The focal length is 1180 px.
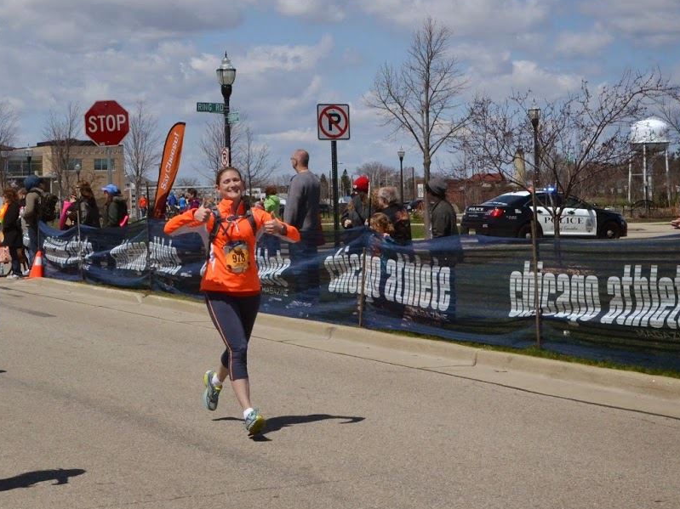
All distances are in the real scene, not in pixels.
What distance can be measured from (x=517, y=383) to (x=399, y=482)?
4.01 meters

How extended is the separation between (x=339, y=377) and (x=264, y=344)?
281 cm

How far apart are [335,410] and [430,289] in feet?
13.9

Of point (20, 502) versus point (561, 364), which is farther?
point (561, 364)

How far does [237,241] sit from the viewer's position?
8.71 meters

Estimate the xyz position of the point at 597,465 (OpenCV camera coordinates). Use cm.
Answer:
(164, 134, 746)

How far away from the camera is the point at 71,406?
9911 millimetres

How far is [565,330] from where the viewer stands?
1175 cm

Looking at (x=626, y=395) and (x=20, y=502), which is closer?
(x=20, y=502)

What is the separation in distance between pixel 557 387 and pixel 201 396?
3180 mm

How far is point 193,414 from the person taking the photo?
948 cm

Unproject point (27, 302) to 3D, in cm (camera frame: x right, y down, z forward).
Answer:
(-525, 80, 2008)

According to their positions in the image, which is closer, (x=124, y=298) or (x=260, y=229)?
(x=260, y=229)

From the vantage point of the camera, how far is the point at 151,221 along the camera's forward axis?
2084cm

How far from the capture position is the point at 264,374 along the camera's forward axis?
1162 cm

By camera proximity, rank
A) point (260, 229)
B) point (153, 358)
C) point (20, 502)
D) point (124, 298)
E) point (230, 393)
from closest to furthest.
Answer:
point (20, 502), point (260, 229), point (230, 393), point (153, 358), point (124, 298)

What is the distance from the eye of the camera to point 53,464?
306 inches

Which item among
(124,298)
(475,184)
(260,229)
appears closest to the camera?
(260,229)

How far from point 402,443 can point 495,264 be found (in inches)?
185

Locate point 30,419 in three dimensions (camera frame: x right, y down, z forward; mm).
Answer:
(-2423, 1290, 9381)

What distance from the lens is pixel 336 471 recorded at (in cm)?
742

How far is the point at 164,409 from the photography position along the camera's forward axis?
9.70 meters

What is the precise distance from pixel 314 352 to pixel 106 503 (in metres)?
6.70
